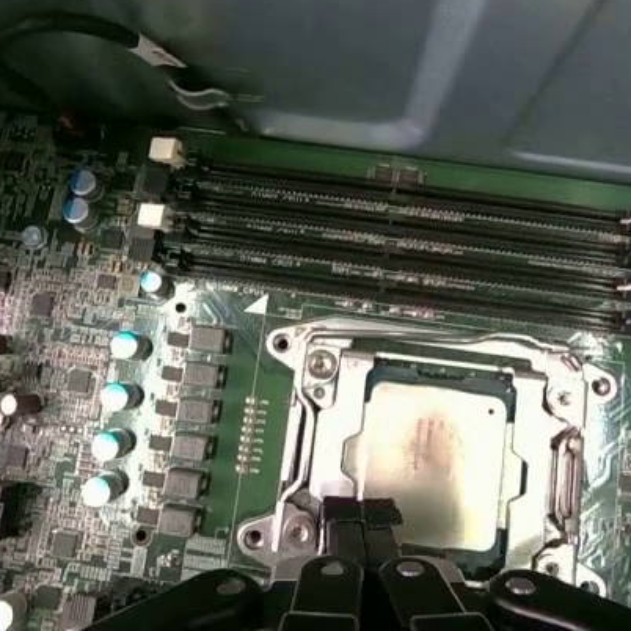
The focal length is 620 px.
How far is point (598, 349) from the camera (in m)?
0.183
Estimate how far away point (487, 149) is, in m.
0.186
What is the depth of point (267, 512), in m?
0.177
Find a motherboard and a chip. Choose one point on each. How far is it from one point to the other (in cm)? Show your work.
Motherboard: pixel (562, 364), depth ≈ 17.9 cm
Chip: pixel (182, 482), depth ≈ 17.3 cm
Offset in the image plane ≈ 11.3 cm
Depth offset = 17.9 - 17.3 = 0.6 cm
Distance = sqrt(offset in the image plane^2 + depth offset^2) = sqrt(11.3^2 + 0.6^2) = 11.3 cm
